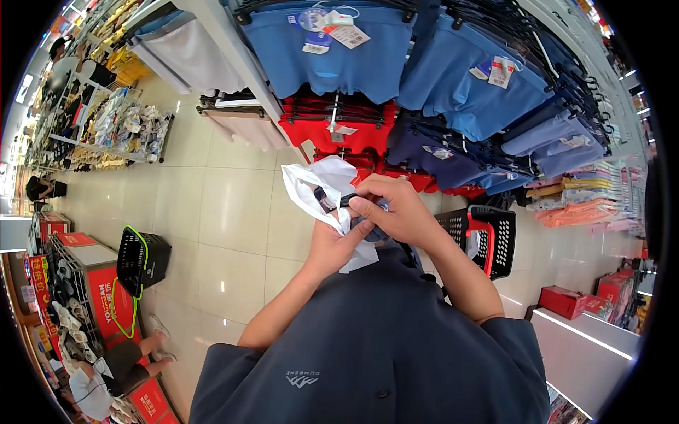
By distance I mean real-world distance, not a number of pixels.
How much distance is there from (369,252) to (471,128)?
469mm

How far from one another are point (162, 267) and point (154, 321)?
658 mm

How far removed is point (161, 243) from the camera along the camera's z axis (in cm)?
128.2

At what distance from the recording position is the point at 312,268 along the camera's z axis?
31.8 cm

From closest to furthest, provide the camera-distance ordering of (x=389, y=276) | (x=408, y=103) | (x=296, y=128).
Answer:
(x=389, y=276) → (x=408, y=103) → (x=296, y=128)

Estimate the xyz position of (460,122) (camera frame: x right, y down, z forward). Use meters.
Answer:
(0.360, -0.241, 0.485)

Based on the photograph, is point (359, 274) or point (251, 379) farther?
point (359, 274)

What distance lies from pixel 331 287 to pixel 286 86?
45.2cm

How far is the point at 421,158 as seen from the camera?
0.76 metres

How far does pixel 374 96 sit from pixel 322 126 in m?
0.21

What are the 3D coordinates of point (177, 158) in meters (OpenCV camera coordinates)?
(-1.311, -0.444, 1.499)

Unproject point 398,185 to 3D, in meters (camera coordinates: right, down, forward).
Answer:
(0.089, -0.033, 0.272)

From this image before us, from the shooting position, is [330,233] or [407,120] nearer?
[330,233]

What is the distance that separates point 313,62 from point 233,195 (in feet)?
4.20

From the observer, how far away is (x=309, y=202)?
33.3 cm

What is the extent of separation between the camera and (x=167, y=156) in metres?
1.49

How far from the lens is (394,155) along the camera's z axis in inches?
33.80

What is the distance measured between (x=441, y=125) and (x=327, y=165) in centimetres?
39.4

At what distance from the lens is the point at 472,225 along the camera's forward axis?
0.78 meters

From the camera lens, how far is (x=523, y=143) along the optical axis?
0.46 m

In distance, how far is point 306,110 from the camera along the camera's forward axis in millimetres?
600

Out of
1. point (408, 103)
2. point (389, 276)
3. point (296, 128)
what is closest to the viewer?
point (389, 276)

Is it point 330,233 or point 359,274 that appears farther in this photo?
point 359,274
